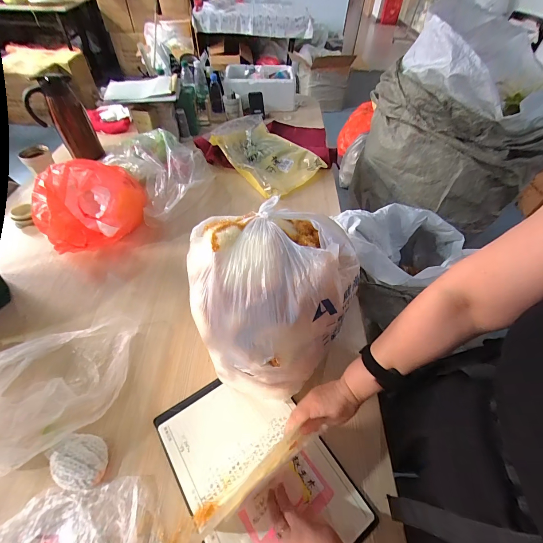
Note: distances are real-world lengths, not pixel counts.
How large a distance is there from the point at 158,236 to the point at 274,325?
0.635m

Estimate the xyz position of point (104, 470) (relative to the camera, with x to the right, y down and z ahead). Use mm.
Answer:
(-299, 356, 514)

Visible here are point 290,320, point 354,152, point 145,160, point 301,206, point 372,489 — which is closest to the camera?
point 290,320

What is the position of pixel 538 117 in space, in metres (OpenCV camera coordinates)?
(1.079, -0.621, 1.158)

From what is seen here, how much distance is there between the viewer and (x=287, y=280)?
1.457 feet

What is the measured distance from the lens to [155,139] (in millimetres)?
1096

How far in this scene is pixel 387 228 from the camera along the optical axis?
3.228 ft

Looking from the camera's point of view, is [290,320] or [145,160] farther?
[145,160]

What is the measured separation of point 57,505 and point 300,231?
0.625 metres

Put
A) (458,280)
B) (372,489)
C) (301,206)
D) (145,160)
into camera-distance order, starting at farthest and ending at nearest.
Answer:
(301,206) > (145,160) > (372,489) > (458,280)

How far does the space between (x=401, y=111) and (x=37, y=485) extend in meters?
1.629

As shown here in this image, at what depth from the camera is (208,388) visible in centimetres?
61.2

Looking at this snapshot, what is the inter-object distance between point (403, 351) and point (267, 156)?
40.22 inches

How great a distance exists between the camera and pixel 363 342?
696 mm

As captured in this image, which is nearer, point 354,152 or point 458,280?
point 458,280

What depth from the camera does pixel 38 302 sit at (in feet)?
2.506

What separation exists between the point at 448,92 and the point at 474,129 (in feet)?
0.582

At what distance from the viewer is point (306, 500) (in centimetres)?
49.4

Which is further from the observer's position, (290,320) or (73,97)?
(73,97)

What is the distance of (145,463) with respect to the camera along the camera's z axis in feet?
1.728

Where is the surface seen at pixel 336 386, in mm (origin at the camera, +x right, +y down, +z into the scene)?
(109, 195, 486)

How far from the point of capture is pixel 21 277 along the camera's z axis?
0.809 metres

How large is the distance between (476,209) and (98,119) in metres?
1.880
